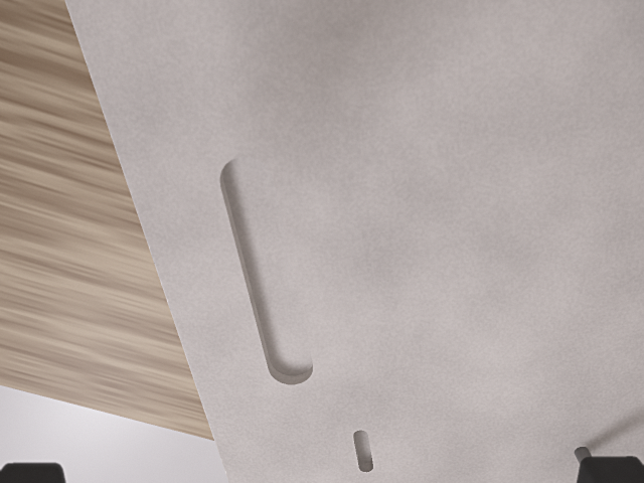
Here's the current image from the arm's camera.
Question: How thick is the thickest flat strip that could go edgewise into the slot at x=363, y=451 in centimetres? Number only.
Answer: 0.4

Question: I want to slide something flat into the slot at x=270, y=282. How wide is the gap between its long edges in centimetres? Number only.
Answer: 1.3

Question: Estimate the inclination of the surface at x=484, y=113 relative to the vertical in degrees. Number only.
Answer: 90

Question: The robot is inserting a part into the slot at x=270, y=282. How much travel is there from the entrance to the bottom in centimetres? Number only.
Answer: 0.4

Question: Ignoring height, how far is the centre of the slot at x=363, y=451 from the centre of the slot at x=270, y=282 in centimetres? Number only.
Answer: 6.3

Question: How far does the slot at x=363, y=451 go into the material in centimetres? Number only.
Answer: 0.4

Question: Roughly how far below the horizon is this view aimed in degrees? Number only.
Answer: 65

